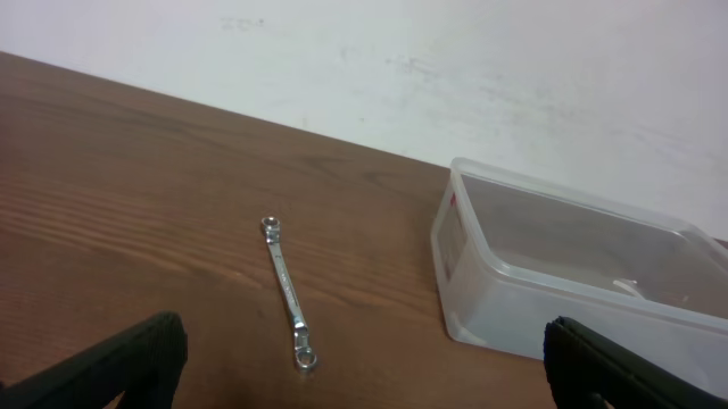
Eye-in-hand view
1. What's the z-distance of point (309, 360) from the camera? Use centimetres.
26.6 centimetres
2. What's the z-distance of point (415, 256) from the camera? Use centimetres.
40.6 centimetres
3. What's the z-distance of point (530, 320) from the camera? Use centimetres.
28.9 centimetres
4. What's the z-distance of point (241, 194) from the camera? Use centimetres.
41.2 centimetres
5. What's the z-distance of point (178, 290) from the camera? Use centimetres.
28.7 centimetres
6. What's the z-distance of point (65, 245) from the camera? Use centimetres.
29.2 centimetres
